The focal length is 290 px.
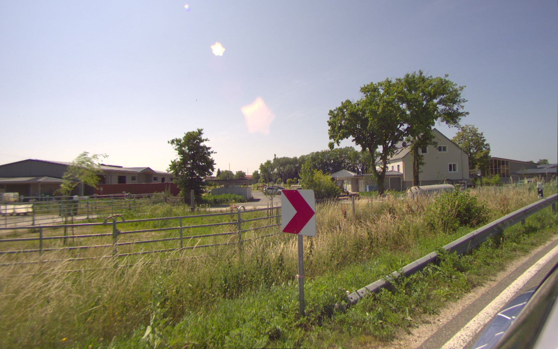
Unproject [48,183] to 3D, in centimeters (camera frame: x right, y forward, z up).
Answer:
(-3382, 4296, -181)

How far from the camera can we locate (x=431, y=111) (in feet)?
110

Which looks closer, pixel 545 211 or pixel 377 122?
pixel 545 211

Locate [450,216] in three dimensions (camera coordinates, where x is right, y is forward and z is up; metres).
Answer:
(5.65, 9.31, -1.40)

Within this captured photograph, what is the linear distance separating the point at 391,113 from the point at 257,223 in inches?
969

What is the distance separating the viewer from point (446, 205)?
33.1ft

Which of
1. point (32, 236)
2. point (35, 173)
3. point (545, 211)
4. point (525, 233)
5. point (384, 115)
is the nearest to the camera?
point (525, 233)

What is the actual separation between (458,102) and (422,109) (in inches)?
472

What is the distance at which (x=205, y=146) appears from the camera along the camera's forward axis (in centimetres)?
3360

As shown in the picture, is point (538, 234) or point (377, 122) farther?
point (377, 122)

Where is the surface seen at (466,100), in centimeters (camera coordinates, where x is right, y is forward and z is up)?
(2655, 4003, 944)

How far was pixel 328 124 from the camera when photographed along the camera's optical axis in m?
39.5

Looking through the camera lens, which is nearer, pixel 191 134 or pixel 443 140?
pixel 191 134

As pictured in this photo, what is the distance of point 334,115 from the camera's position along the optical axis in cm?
4076

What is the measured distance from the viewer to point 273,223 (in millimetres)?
16496

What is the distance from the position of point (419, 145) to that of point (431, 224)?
3787cm

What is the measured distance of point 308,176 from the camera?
26496mm

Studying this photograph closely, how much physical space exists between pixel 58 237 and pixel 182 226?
5861 mm

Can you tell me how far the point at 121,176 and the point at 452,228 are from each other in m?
68.4

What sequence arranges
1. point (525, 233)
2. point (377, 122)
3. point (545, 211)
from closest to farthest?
point (525, 233)
point (545, 211)
point (377, 122)

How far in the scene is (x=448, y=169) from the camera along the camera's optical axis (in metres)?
48.8

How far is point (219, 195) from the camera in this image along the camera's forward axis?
37.5 metres

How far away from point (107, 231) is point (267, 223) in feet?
30.1
